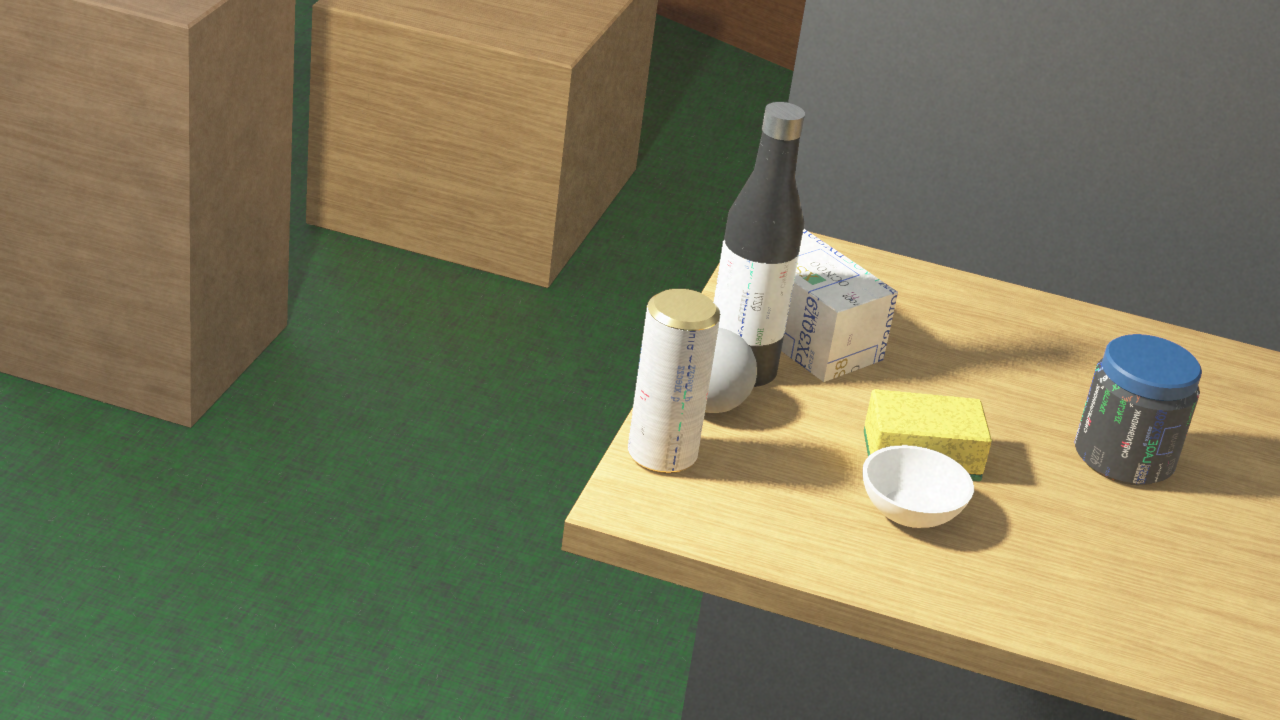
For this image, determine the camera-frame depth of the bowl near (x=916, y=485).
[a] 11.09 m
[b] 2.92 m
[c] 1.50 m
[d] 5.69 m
c
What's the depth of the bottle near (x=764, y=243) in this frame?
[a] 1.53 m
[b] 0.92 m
a
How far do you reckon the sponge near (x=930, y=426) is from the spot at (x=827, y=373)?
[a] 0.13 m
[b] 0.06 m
a
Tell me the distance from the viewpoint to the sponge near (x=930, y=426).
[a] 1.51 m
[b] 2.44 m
a
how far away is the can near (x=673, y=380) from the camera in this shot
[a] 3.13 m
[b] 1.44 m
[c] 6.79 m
b
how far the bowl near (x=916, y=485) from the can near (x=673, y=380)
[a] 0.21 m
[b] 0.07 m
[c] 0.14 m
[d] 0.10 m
a
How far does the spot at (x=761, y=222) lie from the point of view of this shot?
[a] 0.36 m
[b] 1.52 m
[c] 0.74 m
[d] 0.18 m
b
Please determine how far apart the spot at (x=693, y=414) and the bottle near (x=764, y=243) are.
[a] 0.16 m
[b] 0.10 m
a
